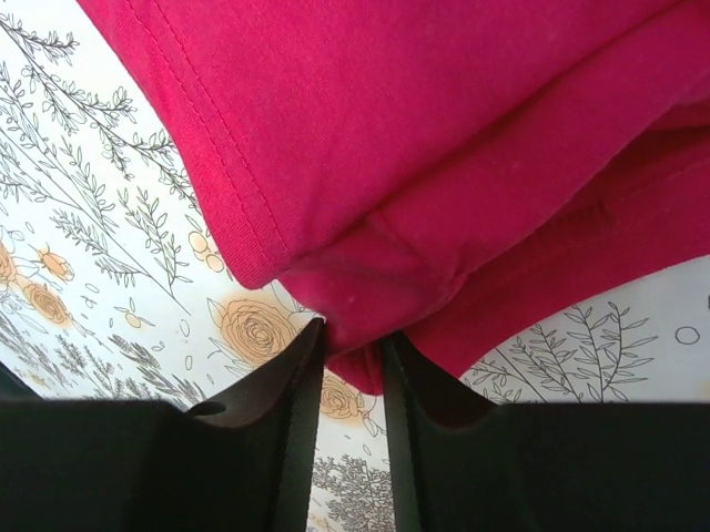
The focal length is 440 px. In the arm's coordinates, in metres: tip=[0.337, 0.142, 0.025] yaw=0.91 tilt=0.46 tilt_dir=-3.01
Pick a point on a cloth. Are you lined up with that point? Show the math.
Cloth: at (407, 161)
Going straight down, the gripper lands at: (351, 326)
Gap right in the picture ≈ 0.022 m
Gap up in the picture ≈ 0.066 m
Picture right, in the arm's axes = (cos(yaw), sin(yaw)) = (cos(0.91), sin(0.91)) = (0.614, 0.790)
Picture up, in the arm's axes = (-sin(yaw), cos(yaw)) = (-0.790, 0.614)
Move = gap right × picture right + gap up × picture up = 0.022 × (0.614, 0.790) + 0.066 × (-0.790, 0.614) = (-0.039, 0.058) m
New position = tip + move = (0.337, 0.142) + (-0.039, 0.058) = (0.298, 0.200) m
Length of the move = √((-0.039)² + 0.058²) = 0.070 m
Lined up (within 0.02 m)? 0.070 ≥ 0.02, so no
